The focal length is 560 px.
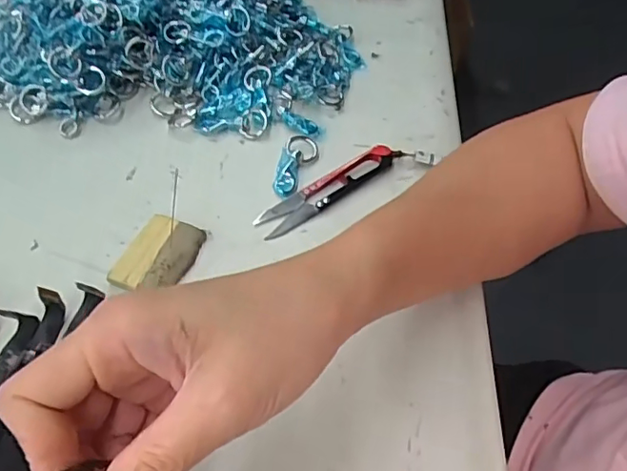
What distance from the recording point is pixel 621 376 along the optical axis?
1.355 ft

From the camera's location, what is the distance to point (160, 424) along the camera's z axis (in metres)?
0.18

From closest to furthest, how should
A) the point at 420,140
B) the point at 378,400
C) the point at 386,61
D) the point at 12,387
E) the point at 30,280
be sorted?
the point at 12,387 → the point at 378,400 → the point at 30,280 → the point at 420,140 → the point at 386,61

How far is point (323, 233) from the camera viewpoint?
35.7cm

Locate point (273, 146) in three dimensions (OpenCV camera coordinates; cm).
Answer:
(-2.8, -6.3, 39.5)

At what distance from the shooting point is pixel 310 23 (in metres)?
0.47

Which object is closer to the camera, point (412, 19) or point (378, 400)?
point (378, 400)

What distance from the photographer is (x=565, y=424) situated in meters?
0.39

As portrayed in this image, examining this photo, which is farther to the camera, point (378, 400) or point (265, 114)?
point (265, 114)

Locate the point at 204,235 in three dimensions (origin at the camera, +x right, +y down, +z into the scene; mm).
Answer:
(-68, 0, 350)

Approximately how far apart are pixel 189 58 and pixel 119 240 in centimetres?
16.4

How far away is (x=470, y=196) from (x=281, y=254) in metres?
0.12

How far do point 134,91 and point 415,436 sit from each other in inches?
12.92

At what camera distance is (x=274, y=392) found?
0.624 feet

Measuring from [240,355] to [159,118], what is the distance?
28.1cm

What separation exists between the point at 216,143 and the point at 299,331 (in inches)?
9.28

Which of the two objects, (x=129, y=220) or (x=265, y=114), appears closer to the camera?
(x=129, y=220)

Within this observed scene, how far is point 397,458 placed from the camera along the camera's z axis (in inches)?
10.64

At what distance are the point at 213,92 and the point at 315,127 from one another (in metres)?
0.09

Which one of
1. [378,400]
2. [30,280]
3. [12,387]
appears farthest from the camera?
[30,280]

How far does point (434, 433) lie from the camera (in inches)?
10.88

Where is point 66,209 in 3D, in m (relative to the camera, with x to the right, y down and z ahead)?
(-0.163, -0.017, 0.368)

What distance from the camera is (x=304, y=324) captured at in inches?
7.98
